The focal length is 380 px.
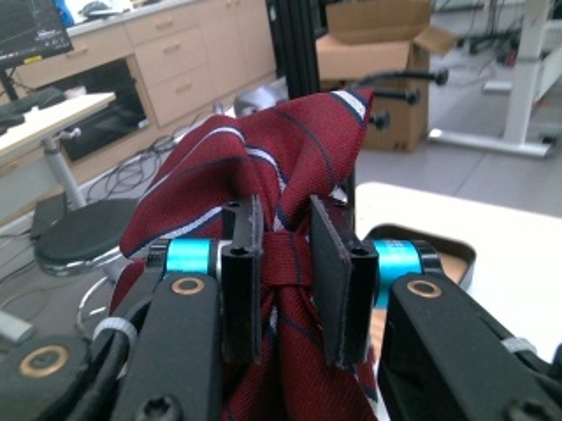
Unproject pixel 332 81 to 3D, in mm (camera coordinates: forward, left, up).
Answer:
(1891, -248, 631)

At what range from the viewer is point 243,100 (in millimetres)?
2297

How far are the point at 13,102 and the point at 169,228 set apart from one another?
1.679 meters

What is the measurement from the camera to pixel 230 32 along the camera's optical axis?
2924 millimetres

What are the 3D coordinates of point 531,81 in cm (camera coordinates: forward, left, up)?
(162.2, -100.4, 52.2)

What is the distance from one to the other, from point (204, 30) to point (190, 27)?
129 mm

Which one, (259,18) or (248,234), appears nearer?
(248,234)

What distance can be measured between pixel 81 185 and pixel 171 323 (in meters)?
2.526

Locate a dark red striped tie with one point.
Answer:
(288,149)

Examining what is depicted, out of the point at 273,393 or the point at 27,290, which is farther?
the point at 27,290

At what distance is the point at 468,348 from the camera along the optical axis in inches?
2.23

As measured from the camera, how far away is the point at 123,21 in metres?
2.255

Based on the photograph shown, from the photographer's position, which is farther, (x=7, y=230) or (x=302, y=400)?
(x=7, y=230)

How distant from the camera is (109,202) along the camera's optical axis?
1093 mm

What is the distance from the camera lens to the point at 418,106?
6.278 ft

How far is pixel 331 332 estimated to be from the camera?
0.277ft

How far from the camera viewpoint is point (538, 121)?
1940 millimetres

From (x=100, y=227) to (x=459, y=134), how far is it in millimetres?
1730
